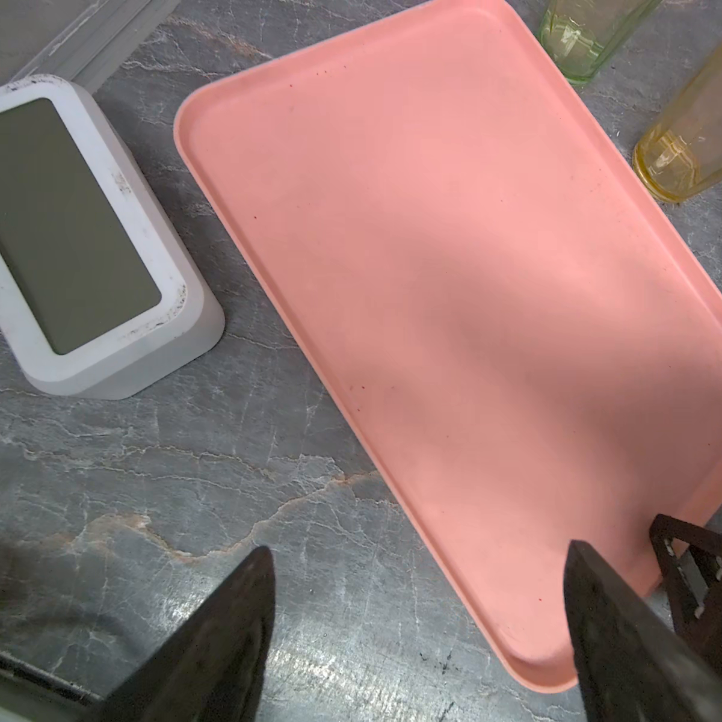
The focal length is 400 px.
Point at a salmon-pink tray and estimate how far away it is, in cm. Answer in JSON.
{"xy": [549, 377], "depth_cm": 26.2}
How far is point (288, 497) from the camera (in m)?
0.216
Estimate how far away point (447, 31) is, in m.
0.307
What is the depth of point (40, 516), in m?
0.191
